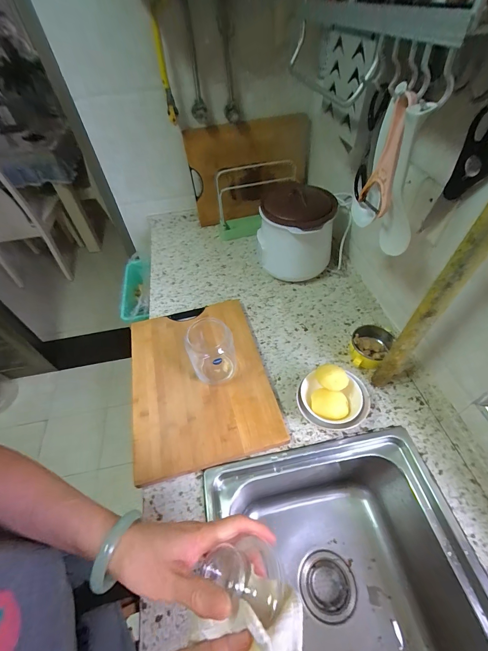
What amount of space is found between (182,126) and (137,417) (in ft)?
2.727

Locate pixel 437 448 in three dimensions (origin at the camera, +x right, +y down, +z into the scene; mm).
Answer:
(364, 232, 527)

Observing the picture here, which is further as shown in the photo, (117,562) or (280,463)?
(280,463)

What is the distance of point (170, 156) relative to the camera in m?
1.051

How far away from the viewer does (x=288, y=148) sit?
0.969 meters

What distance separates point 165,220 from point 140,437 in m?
0.791

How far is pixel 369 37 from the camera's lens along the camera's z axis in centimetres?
41.4

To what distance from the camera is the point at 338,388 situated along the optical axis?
1.723 ft

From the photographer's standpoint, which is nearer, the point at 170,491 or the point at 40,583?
the point at 40,583

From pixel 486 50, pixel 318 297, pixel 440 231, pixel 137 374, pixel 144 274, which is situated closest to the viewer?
pixel 486 50

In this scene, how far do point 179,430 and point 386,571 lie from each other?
1.682ft

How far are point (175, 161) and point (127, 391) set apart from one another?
1.117 m

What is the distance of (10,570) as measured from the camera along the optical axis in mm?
215

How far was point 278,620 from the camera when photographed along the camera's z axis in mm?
221

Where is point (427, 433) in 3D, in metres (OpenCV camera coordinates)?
(0.356, 0.209, 0.543)

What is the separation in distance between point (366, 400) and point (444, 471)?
0.179 meters

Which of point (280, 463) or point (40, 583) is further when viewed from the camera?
point (280, 463)

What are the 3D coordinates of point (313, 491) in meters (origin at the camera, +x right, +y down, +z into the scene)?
(0.161, 0.383, 0.645)

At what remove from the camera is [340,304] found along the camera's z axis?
0.775 meters

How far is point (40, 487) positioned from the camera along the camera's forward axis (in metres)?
0.293

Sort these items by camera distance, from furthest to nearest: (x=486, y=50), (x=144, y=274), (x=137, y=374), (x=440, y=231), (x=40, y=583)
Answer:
(x=144, y=274), (x=137, y=374), (x=440, y=231), (x=486, y=50), (x=40, y=583)

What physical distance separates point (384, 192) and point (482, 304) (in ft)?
0.750

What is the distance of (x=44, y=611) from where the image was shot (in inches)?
9.23
